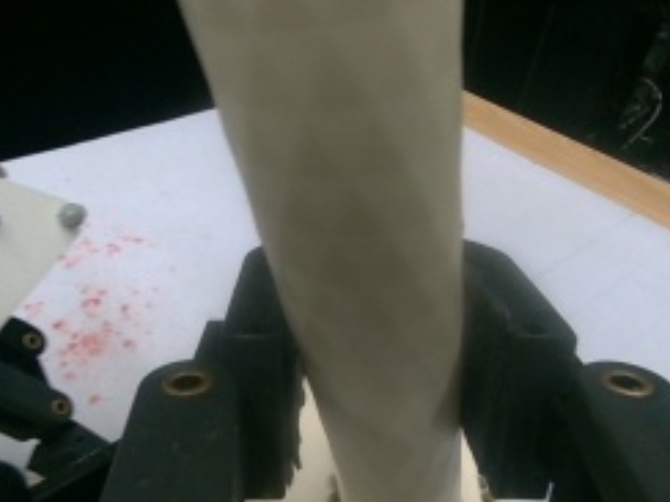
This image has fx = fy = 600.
Question: which is nearer, the cream-coloured cylindrical pestle-like stick @ 347,218 or the surface at 59,443
Reply in plain English.
Answer: The closer one is the cream-coloured cylindrical pestle-like stick @ 347,218.

Question: If I'm looking through this camera, how far away is the surface at 561,119? Measure in cm. Reply in plain English.
Answer: I'd estimate 147.7 cm.

Question: Please tell me the depth of the surface at 495,390 as seen from the camera. Measure in cm. Reply in plain English.
Answer: I'd estimate 7.9 cm.

Question: Is the surface at 111,377 nearer to the camera than the surface at 525,256, or the other way round? Reply in plain English.
Answer: The surface at 111,377, by the look of it.

Question: Tell me the distance between the camera and the surface at 385,492. Measure in cm. Reply in plain English.
Answer: The surface at 385,492 sits about 9.7 cm away.

